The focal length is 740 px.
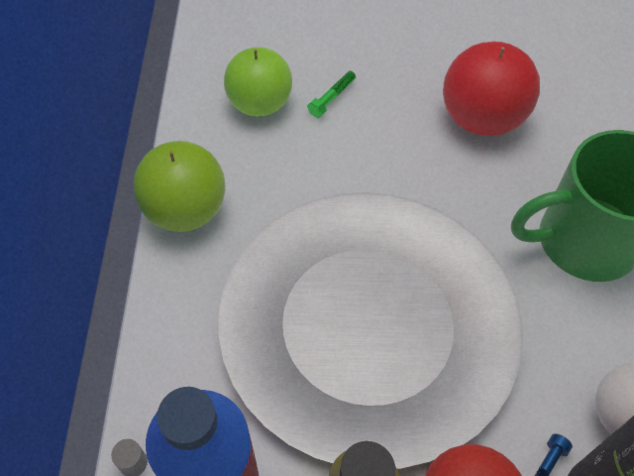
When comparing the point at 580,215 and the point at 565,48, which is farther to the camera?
the point at 565,48

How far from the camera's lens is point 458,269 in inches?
22.87

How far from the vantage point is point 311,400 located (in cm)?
52.7

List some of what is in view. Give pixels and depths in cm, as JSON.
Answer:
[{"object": "mug", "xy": [620, 187], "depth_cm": 60.1}, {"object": "plate", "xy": [370, 328], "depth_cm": 56.1}, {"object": "bolt", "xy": [330, 95], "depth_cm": 67.2}, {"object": "bottle", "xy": [199, 436], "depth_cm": 37.2}]

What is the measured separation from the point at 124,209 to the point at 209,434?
4.738 ft

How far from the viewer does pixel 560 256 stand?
1.920 ft

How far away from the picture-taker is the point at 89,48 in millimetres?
1548

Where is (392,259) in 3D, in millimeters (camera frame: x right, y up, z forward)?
(60, -17, 593)

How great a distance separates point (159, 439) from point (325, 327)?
0.193 metres

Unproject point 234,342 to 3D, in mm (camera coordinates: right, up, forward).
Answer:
(-61, -77, 543)

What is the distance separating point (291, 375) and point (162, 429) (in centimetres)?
17.5

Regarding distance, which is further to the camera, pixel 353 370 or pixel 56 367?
pixel 56 367

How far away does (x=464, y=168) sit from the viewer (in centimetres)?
64.5

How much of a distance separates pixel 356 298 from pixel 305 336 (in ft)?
0.165

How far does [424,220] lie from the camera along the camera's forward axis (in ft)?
1.970

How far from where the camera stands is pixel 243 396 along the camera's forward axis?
520mm

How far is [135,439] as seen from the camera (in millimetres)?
519
